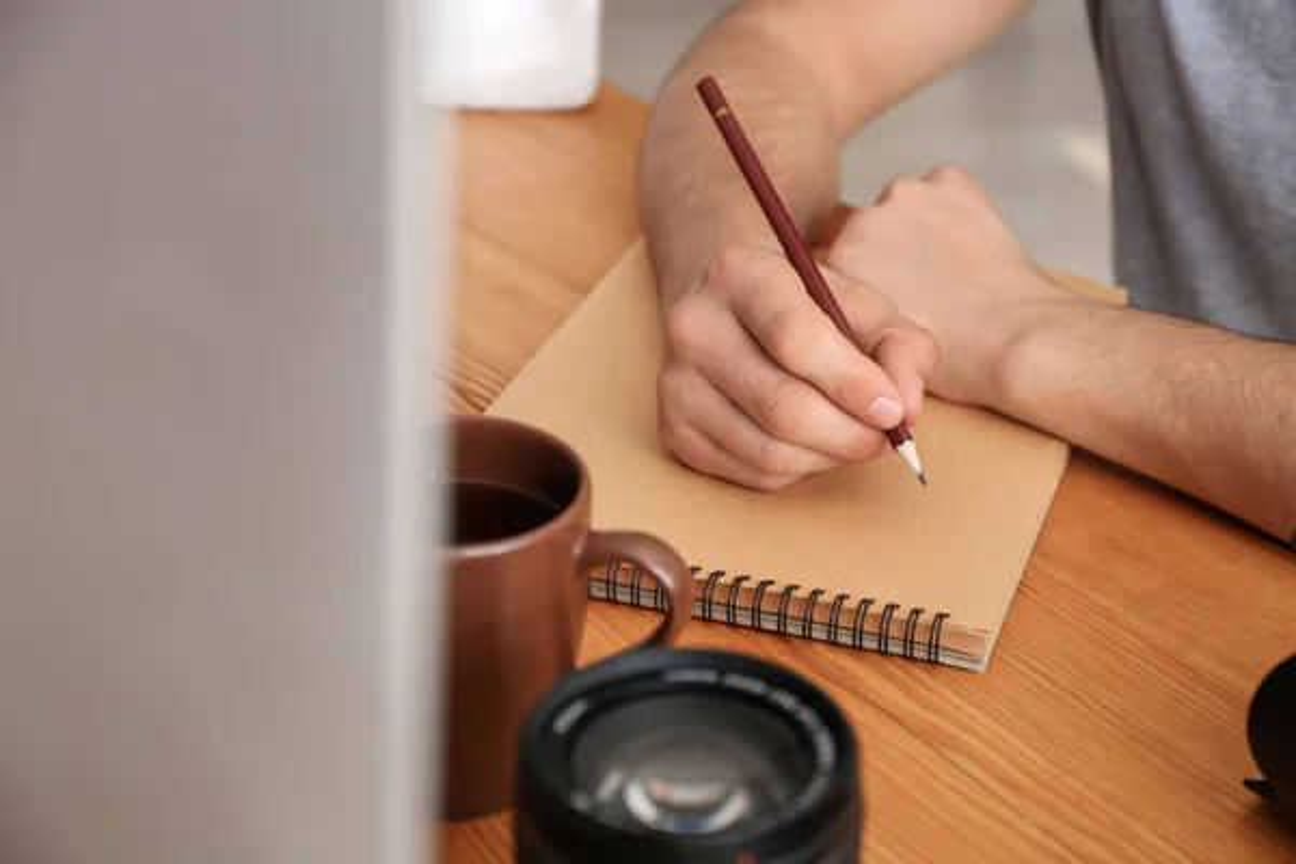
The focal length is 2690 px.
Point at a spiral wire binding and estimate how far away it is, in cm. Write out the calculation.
Position in the image: (785, 610)
Edges: (590, 584), (940, 636)
Size in the image = √((940 - 590)² + (636 - 584)²) = 354 px
True size ≈ 10.7 cm
Depth = focal length × true size / size in the image = 2690 × 10.7 / 354 = 81.3 cm
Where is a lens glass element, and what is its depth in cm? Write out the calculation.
Position in the image: (690, 763)
Edges: (573, 765), (813, 763)
Size in the image = √((813 - 573)² + (765 - 763)²) = 240 px
True size ≈ 5.6 cm
Depth = focal length × true size / size in the image = 2690 × 5.6 / 240 = 62.8 cm
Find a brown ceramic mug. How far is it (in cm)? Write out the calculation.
Position in the image: (521, 590)
Edges: (482, 815), (547, 435)
Size in the image = √((547 - 482)² + (815 - 435)²) = 386 px
True size ≈ 10.1 cm
Depth = focal length × true size / size in the image = 2690 × 10.1 / 386 = 70.4 cm
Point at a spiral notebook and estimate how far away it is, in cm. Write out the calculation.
Position in the image: (808, 525)
Edges: (506, 392), (1016, 590)
Size in the image = √((1016 - 506)² + (590 - 392)²) = 547 px
True size ≈ 17.5 cm
Depth = focal length × true size / size in the image = 2690 × 17.5 / 547 = 86.1 cm
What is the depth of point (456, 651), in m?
0.691
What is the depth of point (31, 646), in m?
0.526
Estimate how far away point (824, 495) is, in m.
0.873
